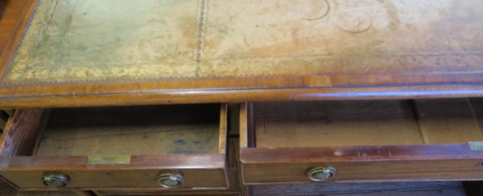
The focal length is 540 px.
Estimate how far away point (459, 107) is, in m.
1.140
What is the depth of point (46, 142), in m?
1.134
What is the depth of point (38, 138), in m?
1.134
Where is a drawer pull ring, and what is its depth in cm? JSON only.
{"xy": [321, 173], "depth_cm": 98.0}
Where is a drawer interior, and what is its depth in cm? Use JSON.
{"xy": [130, 131], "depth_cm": 114.0}
